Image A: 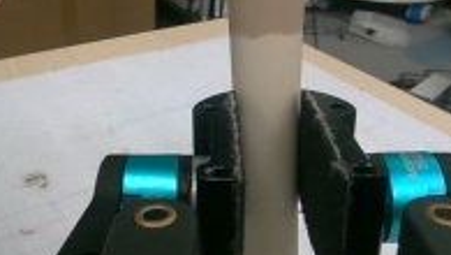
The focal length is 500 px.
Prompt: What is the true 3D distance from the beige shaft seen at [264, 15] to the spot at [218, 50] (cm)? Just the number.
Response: 52.4

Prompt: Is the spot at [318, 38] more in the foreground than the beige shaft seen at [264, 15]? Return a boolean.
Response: false

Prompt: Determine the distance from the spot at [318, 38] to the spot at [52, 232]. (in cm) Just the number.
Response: 231.0

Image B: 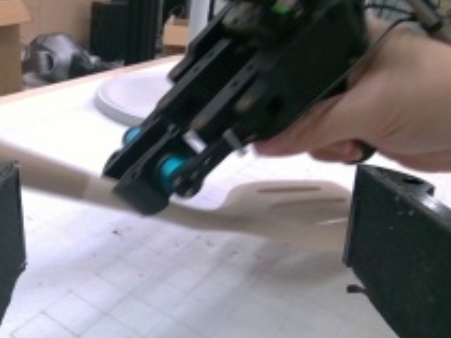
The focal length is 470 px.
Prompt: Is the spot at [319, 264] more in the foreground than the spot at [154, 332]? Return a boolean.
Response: false

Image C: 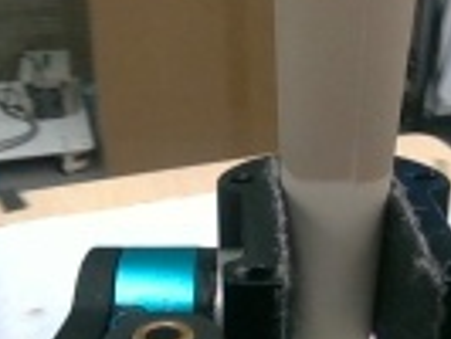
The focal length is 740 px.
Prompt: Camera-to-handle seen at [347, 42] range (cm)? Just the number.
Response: 8.1

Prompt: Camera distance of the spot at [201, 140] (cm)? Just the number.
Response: 207.9

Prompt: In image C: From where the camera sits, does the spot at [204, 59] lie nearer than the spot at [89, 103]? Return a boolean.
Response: true

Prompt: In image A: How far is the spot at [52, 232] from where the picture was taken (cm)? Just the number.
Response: 32.4

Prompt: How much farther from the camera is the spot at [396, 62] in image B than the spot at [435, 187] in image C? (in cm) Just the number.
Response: 13.5

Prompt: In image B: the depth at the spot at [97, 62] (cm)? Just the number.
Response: 260.2

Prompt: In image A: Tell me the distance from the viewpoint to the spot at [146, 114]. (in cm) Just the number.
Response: 46.2

